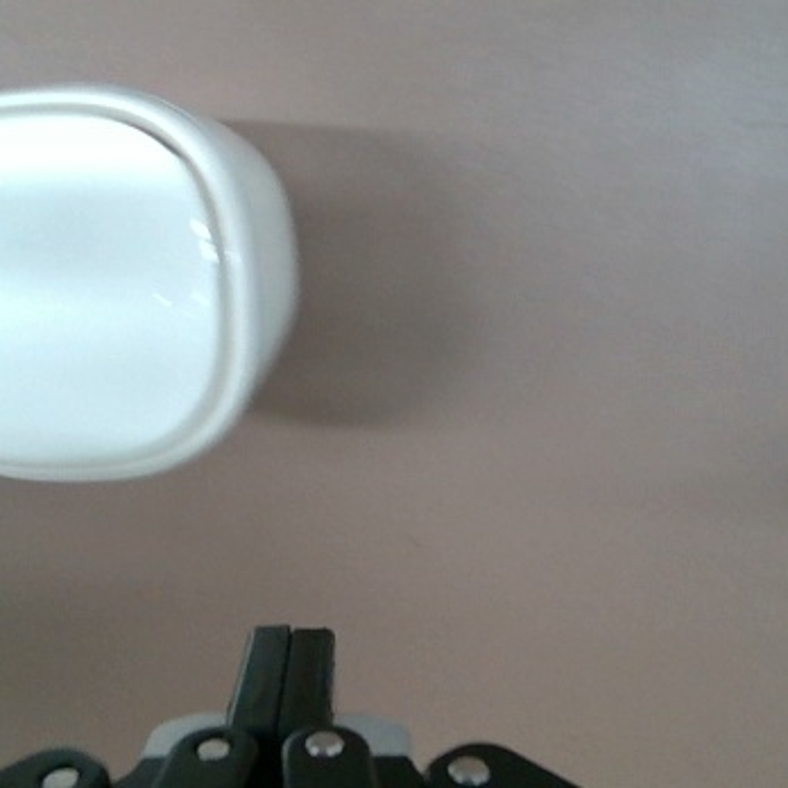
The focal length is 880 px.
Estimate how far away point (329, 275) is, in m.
0.418
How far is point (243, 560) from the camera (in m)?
0.452
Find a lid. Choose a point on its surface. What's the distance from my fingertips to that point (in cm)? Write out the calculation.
Where the fingertips would meet: at (299, 654), depth ≈ 15.5 cm
Lid: at (50, 284), depth ≈ 28.8 cm
Forward = object depth − fingertip depth = 28.8 − 15.5 = 13.3 cm
Right of the fingertips ≈ -9.1 cm
Down from the fingertips ≈ -7.7 cm
Distance = √(forward² + right² + down²) = √(13.3² + (-9.1)² + (-7.7)²) = 17.9 cm
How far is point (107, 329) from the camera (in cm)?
29.0
